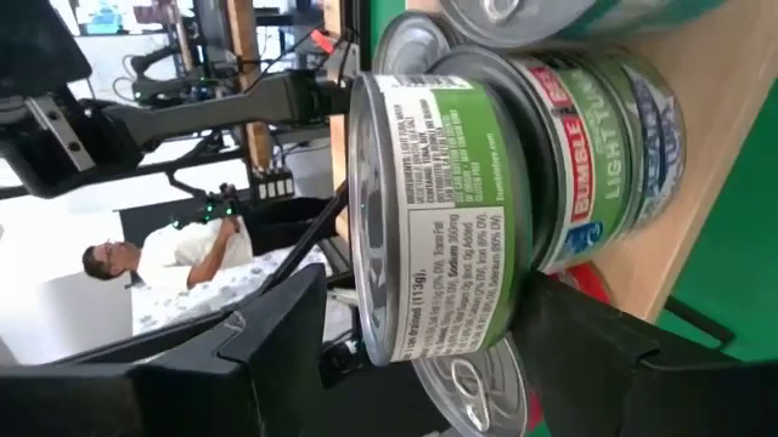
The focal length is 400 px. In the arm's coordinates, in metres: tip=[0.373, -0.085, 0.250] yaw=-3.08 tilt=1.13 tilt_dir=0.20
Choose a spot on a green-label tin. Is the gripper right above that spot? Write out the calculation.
Green-label tin: pixel (443, 219)
Spot straight below the gripper: (593, 234)
Error right in the image ≈ 0.009 m (measured parallel to the ground, though from here the point appears left of the landing spot)
Error up in the image ≈ 0.026 m
Image right, in the arm's axes = (cos(yaw), sin(yaw)) = (cos(-3.08), sin(-3.08)) = (-0.998, -0.062)
Image up, in the arm's axes = (-sin(yaw), cos(yaw)) = (0.062, -0.998)
Move = error right · image right + error up · image up = 0.009 · (-0.998, -0.062) + 0.026 · (0.062, -0.998) = (-0.007, -0.027) m
Goal = tip + move = (0.373, -0.085) + (-0.007, -0.027) = (0.366, -0.112) m
Length of the move = √((-0.007)² + (-0.027)²) = 0.028 m
Lined up (within 0.02 m)? 0.028 ≥ 0.02, so no
